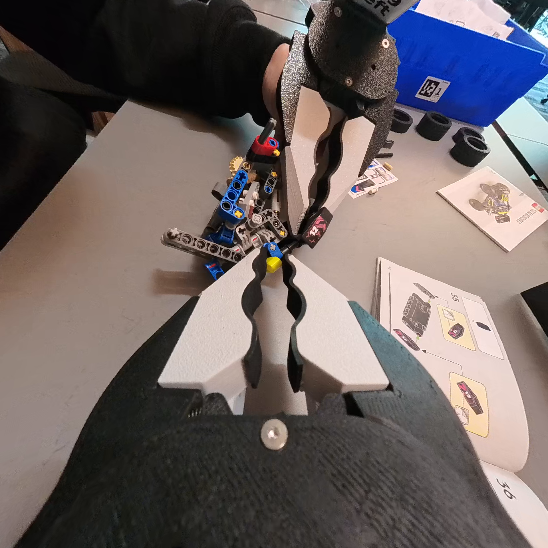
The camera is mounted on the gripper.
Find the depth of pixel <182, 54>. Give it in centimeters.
23.3 centimeters

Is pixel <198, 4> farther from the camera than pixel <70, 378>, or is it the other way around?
Pixel <198, 4>

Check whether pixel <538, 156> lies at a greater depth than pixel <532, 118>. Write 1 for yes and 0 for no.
0

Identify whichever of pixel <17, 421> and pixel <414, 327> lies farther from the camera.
Pixel <414, 327>

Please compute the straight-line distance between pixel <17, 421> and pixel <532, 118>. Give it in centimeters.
88.4 centimeters

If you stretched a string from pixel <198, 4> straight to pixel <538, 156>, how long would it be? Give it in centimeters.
56.9 centimeters

